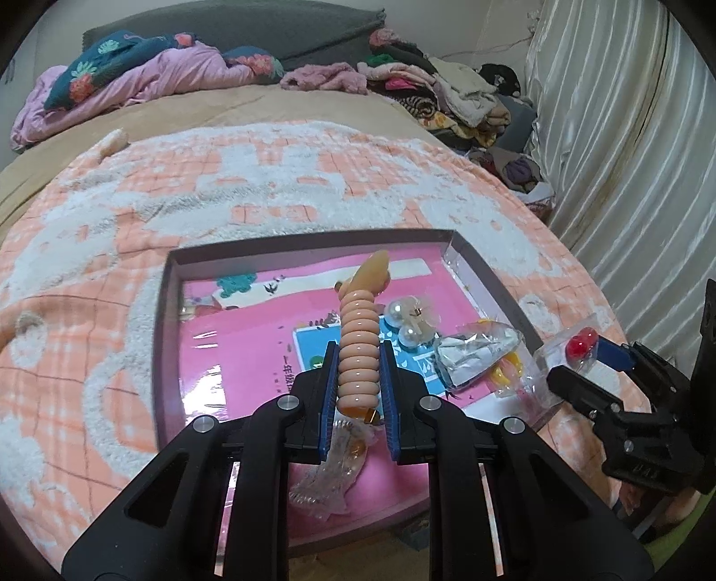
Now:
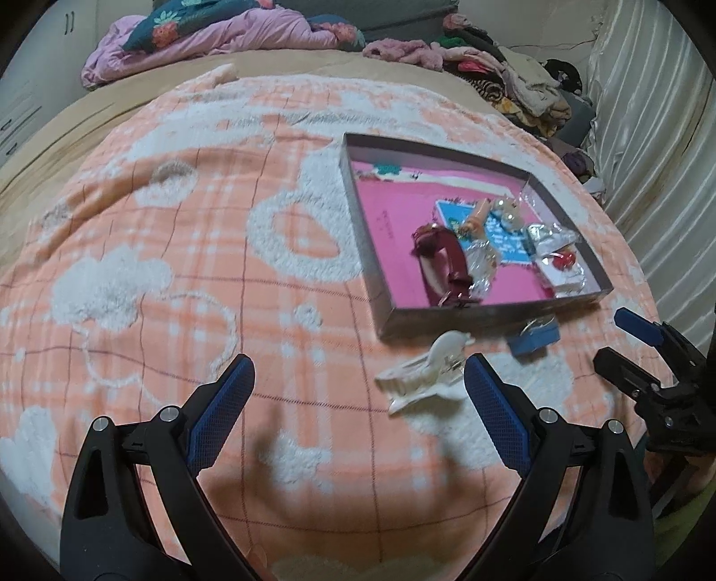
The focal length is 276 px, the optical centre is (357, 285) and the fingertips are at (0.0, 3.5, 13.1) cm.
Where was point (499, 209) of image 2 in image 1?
[396, 318]
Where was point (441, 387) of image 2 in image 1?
out of view
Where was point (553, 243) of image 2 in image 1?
[478, 364]
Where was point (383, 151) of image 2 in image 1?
[230, 259]
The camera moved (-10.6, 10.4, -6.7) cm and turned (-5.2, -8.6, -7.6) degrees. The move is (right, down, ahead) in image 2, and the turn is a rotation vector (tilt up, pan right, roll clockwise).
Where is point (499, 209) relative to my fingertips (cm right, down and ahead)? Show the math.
Same point in image 1: (396, 318)
Lens distortion: too large to triangulate
Depth ≈ 28.5 cm
Right of the camera ≈ 16.6 cm
Down from the camera ≈ -8.9 cm
Offset = (right, down, depth) − fingertips = (16.6, -8.9, 28.5) − (0.0, 3.5, 13.1) = (16.6, -12.4, 15.4) cm
Between the fingers? no
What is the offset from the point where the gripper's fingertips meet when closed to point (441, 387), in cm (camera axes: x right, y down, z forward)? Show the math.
Same point in image 1: out of view, so can't triangulate
Depth ≈ 14.1 cm
Right of the camera ≈ 4.7 cm
Down from the camera ≈ 5.7 cm
Offset = (right, down, depth) − fingertips = (4.7, 5.7, 14.1) − (0.0, 3.5, 13.1) = (4.7, 2.2, 1.0) cm
Between the fingers? no
